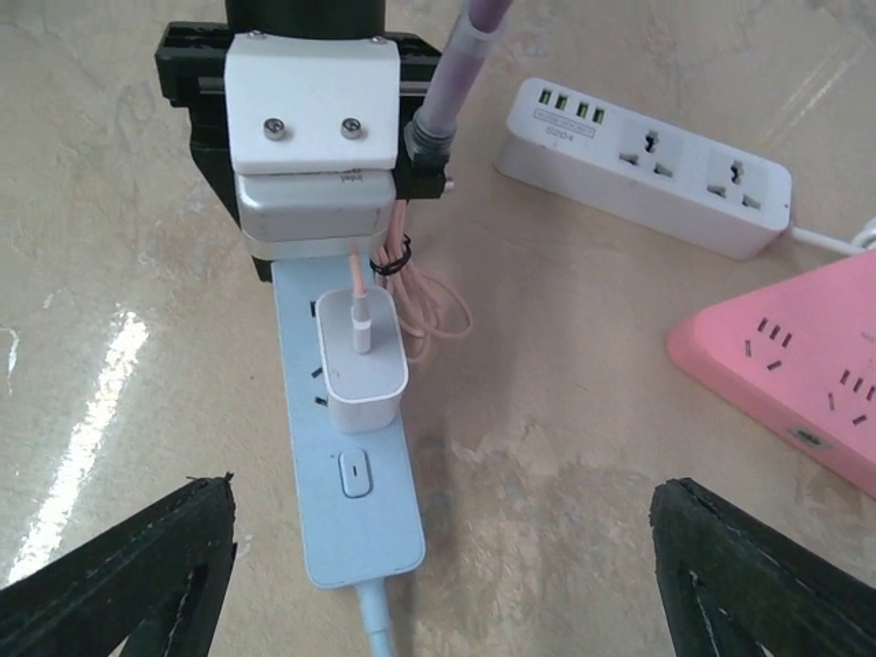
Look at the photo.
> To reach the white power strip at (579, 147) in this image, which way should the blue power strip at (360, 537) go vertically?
up
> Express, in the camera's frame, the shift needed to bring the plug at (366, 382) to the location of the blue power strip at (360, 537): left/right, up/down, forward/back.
left: 0.5 cm, down: 5.9 cm and forward: 1.9 cm
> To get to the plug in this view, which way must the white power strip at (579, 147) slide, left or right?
left
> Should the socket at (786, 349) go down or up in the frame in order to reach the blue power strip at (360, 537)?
down
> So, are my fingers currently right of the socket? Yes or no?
no
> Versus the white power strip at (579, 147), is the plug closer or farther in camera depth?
closer
